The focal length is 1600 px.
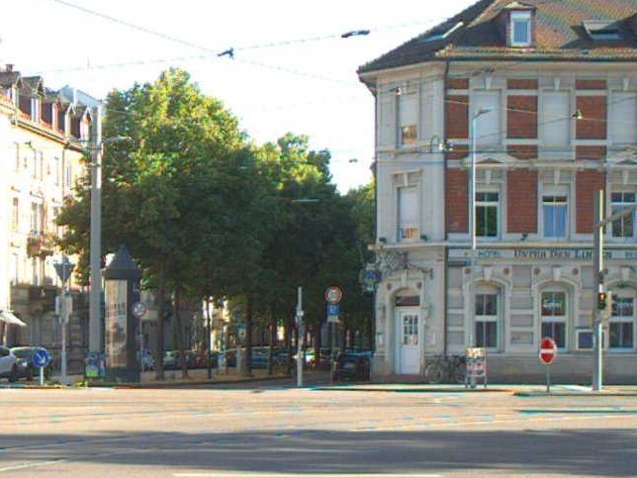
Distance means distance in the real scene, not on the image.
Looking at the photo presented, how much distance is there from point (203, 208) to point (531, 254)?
1605 cm

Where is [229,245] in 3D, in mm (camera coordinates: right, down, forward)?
(-3845, 293, 69753)

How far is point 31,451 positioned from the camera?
19143 mm

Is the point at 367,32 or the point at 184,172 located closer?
the point at 367,32

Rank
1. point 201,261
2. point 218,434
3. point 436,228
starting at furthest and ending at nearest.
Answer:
1. point 201,261
2. point 436,228
3. point 218,434

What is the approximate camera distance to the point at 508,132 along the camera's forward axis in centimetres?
5964

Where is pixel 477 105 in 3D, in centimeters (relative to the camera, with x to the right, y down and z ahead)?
(568, -459, 5972)

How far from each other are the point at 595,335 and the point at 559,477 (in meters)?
37.8

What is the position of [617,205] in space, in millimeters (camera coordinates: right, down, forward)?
(10803, -1137, 60416)

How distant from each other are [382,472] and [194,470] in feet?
6.70

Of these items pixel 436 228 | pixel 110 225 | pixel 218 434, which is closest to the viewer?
pixel 218 434

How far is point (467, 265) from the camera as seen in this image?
59087 millimetres

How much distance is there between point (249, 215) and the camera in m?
69.9

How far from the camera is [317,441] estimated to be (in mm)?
21691

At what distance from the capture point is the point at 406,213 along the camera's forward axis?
60.4 meters

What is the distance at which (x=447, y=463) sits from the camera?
18717 millimetres

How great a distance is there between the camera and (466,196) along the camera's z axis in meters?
59.3

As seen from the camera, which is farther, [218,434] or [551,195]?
[551,195]

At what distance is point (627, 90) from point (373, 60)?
30.4 feet

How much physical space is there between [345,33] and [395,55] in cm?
3833

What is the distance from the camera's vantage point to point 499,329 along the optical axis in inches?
2341

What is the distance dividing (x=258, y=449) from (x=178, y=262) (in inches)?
2136
